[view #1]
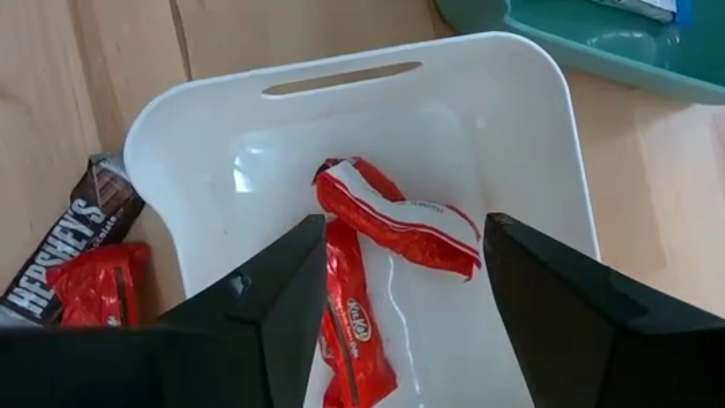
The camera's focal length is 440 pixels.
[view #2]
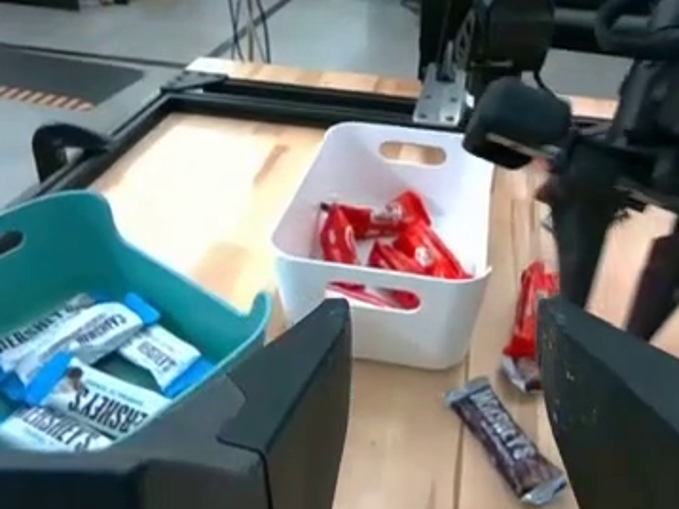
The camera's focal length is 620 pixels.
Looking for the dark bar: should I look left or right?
right

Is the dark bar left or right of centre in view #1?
left

